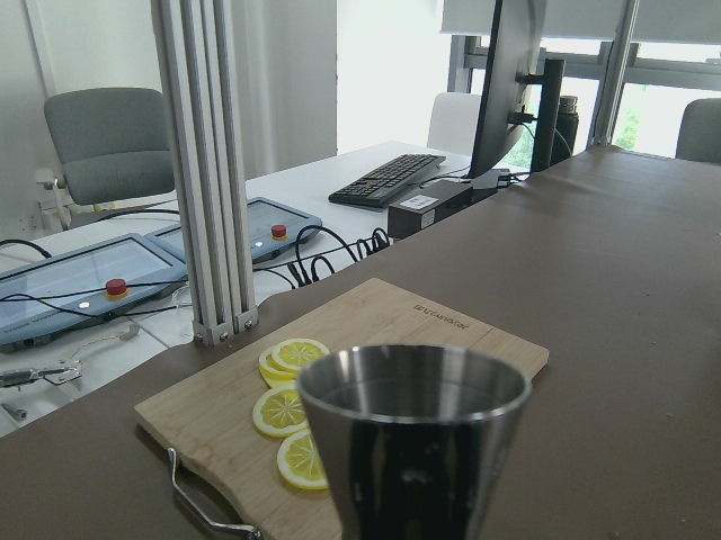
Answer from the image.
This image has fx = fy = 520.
> ok so point column 664, row 497 and point column 269, row 125, which one is further away from the camera in this shot
Answer in JSON.
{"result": "point column 269, row 125"}
> How far is it from point column 500, row 110 over to point column 579, row 340? In meters, please. Answer in JSON.
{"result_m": 0.616}
> How far into the scene is point column 433, row 210, counting from the camera? In meters, please. Answer in JSON.
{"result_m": 1.069}
> Need to know the nearer one: point column 500, row 110 or point column 115, row 88. Answer in JSON.
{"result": "point column 500, row 110"}
> From where this photo was taken, how far away is point column 579, row 340? In meters, please. Answer in JSON.
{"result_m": 0.586}
> Report the depth value at point column 344, row 183. In meters, please. Answer in JSON.
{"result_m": 1.413}
> Quick check: how far is point column 115, row 88 from point column 664, row 497? In meters, please. Answer in JSON.
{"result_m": 2.224}
> Quick check: how far is point column 344, row 183 from point column 269, row 125? In meters, please. Answer in JSON.
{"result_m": 1.297}
